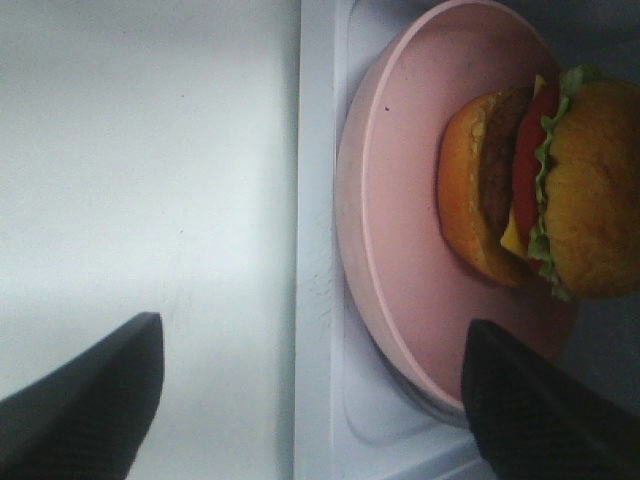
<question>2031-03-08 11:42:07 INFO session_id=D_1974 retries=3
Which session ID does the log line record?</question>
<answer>D_1974</answer>
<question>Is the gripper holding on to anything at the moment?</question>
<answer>No, it looks empty.</answer>
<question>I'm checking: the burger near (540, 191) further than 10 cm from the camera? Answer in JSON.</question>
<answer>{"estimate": true}</answer>
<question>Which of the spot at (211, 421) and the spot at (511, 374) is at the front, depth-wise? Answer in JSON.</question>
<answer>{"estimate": "spot at (511, 374)"}</answer>
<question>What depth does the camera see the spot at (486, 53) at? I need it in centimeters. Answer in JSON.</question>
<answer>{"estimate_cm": 28.1}</answer>
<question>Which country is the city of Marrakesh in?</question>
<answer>Marrakesh is in Morocco.</answer>
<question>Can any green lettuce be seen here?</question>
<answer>Yes, there is some.</answer>
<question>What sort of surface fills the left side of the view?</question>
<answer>It is a plain, smooth white surface with a few small specks on it.</answer>
